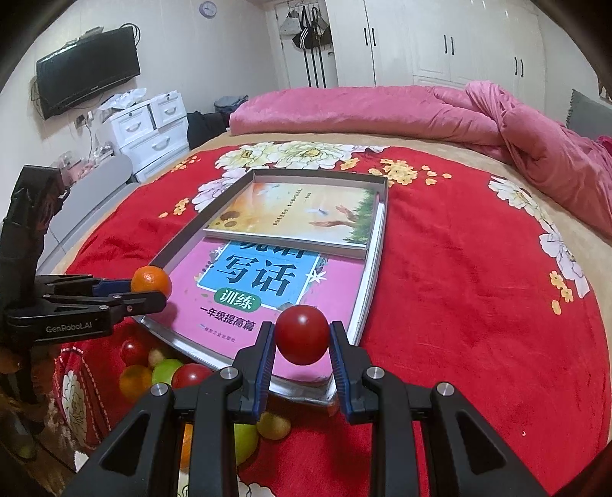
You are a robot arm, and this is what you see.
Question: how far away is the surface at (177, 381) from the camera in this shot
Use centimetres.
Answer: about 11.7 centimetres

Question: Roughly how far is the surface at (371, 189) from the surface at (294, 129) in the actual scene? Use centimetres.
Answer: about 47.3 centimetres

Question: What's the distance to the surface at (234, 412) from the camera position? Use centimetres.
Answer: about 6.3 centimetres

Question: How far into the scene is the surface at (183, 418), counting from the camera? Use centimetres.
Answer: about 6.2 centimetres

Question: How far away from the viewer does the surface at (443, 169) sit? Use centimetres.
Answer: about 33.3 centimetres

